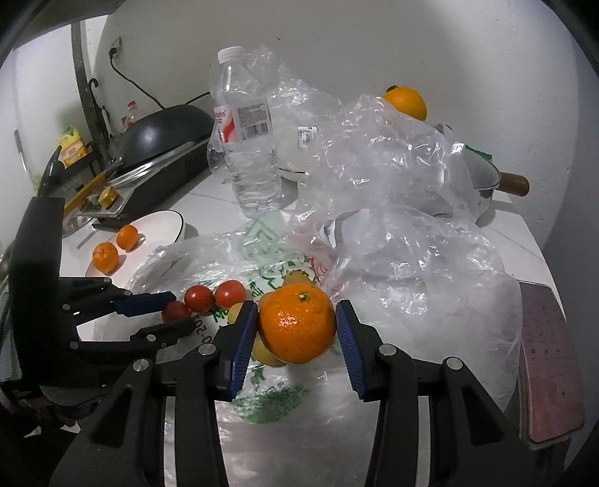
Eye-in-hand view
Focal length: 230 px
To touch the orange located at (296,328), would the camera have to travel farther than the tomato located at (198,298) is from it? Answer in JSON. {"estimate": "no"}
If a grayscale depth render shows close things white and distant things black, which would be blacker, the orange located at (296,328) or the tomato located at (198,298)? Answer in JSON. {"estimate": "the tomato"}
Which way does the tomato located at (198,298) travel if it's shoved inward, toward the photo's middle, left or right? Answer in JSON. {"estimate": "right"}
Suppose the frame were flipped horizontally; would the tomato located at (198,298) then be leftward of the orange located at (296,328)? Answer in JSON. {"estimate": "no"}
